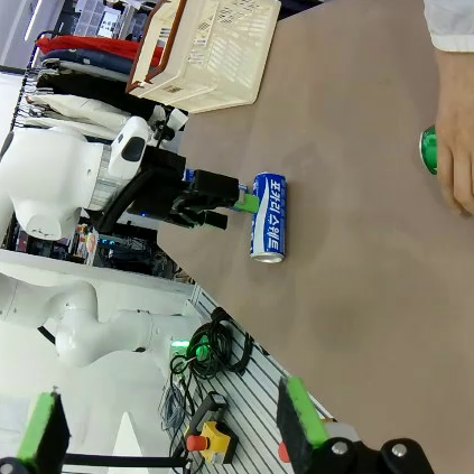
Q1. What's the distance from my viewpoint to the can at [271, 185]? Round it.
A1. 60 centimeters

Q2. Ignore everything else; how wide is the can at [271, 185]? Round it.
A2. 5 centimeters

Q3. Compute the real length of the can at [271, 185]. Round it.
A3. 14 centimeters

